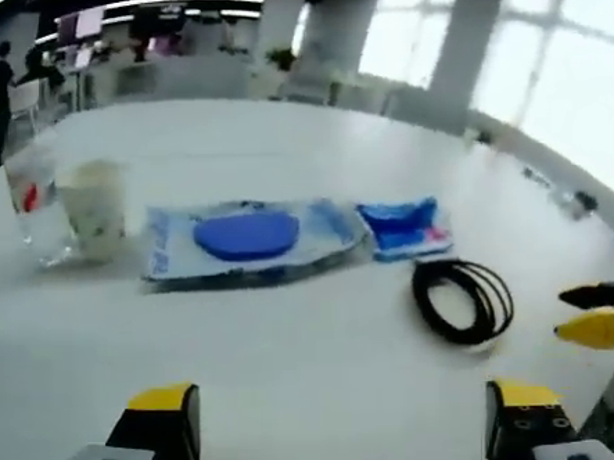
(1) Could you estimate how far the white tabletop at (x=319, y=378) is from the camera?
Solution: 18.3 centimetres
(2) how far pixel (x=383, y=61) from the white tabletop at (x=319, y=378)
Solution: 420.9 centimetres
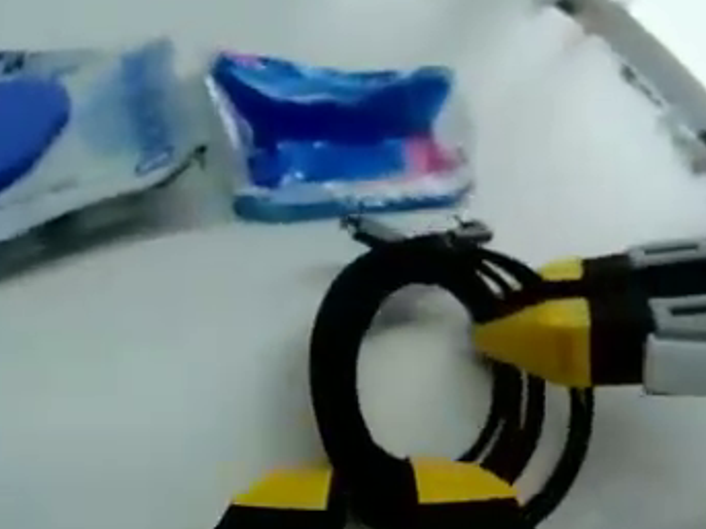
(3) Could you estimate how far pixel (x=202, y=188) is from the camera?
Solution: 16.5 centimetres
(4) how far pixel (x=202, y=188) from pixel (x=44, y=490)
Solution: 12.4 centimetres
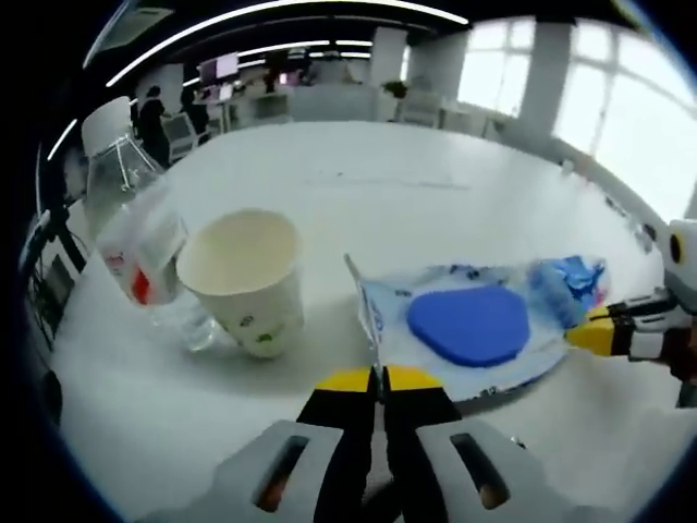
(5) Could you estimate how far the bench at (x=436, y=217) is from the camera?
Solution: 29.1 centimetres
(6) how far pixel (x=523, y=371) from the bench at (x=436, y=217)
Solution: 21.5 centimetres
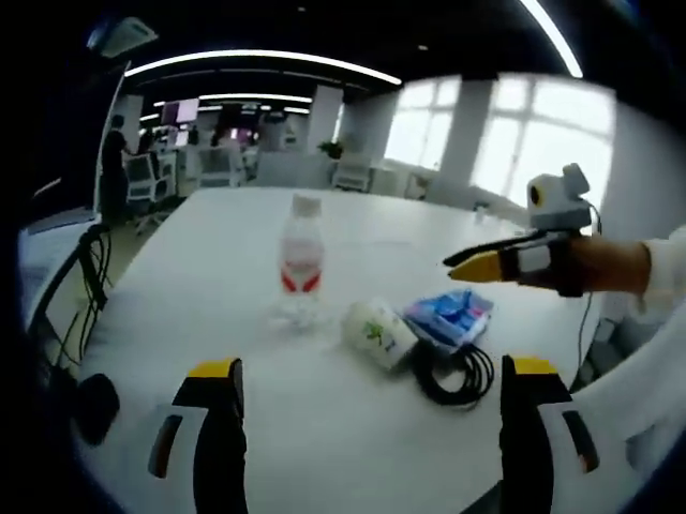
(7) Could you estimate how far the blue packet at (x=450, y=318) is from the camera?
Solution: 30.0 centimetres
(8) how far the blue packet at (x=450, y=318) from the white paper cup at (x=375, y=332)
Solution: 11.9 centimetres
